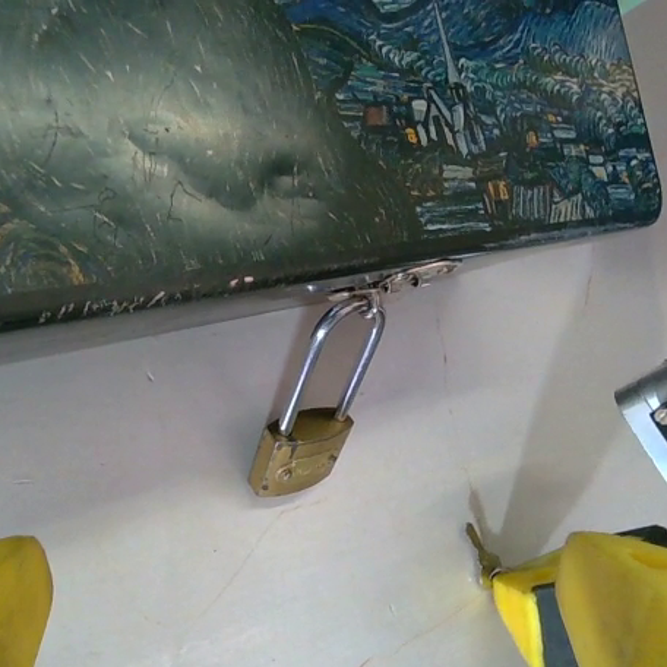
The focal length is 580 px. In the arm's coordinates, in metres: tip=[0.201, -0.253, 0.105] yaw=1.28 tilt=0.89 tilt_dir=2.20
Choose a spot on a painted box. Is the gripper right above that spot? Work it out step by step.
Painted box: pixel (117, 147)
Going straight down, the gripper lands at: (119, 521)
Offset right in the picture ≈ -0.034 m
Offset up in the picture ≈ 0.062 m
Picture right, in the arm's axes = (cos(yaw), sin(yaw)) = (cos(1.28), sin(1.28)) = (0.287, 0.958)
Picture up, in the arm's axes = (-sin(yaw), cos(yaw)) = (-0.958, 0.287)
Move = offset right × picture right + offset up × picture up = -0.034 × (0.287, 0.958) + 0.062 × (-0.958, 0.287) = (-0.069, -0.015) m
New position = tip + move = (0.201, -0.253) + (-0.069, -0.015) = (0.132, -0.268) m
Distance to move = √((-0.069)² + (-0.015)²) = 0.071 m
Lined up (within 0.02 m)? 0.071 ≥ 0.02, so no
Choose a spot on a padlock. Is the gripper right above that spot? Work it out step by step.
Padlock: pixel (300, 454)
Going straight down, the gripper lands at: (119, 521)
Offset right in the picture ≈ 0.046 m
Offset up in the picture ≈ 0.019 m
Picture right, in the arm's axes = (cos(yaw), sin(yaw)) = (cos(1.28), sin(1.28)) = (0.287, 0.958)
Picture up, in the arm's axes = (-sin(yaw), cos(yaw)) = (-0.958, 0.287)
Move = offset right × picture right + offset up × picture up = 0.046 × (0.287, 0.958) + 0.019 × (-0.958, 0.287) = (-0.005, 0.050) m
New position = tip + move = (0.201, -0.253) + (-0.005, 0.050) = (0.196, -0.203) m
Distance to move = √((-0.005)² + 0.050²) = 0.050 m
Lined up (within 0.02 m)? 0.050 ≥ 0.02, so no
